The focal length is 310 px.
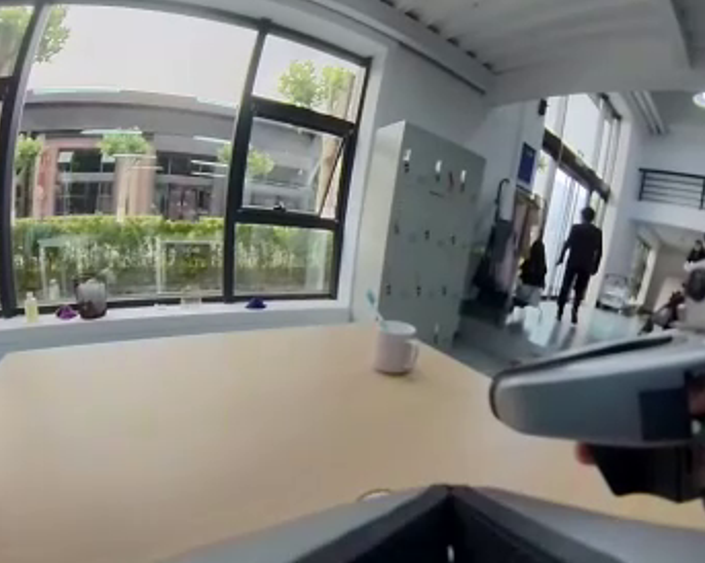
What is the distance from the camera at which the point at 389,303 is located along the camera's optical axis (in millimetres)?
2264

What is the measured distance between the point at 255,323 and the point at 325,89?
1.91 metres

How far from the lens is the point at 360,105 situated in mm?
2510

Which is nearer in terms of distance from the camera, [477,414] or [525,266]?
[477,414]

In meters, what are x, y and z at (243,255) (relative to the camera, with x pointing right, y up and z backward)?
(-0.849, 0.208, -2.469)

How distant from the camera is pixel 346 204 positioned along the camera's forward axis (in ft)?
8.72

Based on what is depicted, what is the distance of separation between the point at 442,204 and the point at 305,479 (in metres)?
2.28

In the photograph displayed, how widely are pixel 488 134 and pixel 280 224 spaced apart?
2207 millimetres

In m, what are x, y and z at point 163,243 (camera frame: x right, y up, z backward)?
(-1.366, 0.298, -2.198)

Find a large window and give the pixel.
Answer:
(132, 163)

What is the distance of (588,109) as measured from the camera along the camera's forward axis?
154.60 inches

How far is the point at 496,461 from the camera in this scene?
0.34 metres

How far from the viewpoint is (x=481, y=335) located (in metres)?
2.79

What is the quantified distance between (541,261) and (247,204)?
3.14 m

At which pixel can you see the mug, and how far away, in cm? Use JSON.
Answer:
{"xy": [397, 350], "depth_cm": 58.8}

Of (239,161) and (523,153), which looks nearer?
(239,161)

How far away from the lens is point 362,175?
2.46 metres

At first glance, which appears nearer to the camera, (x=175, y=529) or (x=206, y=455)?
(x=175, y=529)

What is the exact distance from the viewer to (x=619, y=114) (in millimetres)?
4127
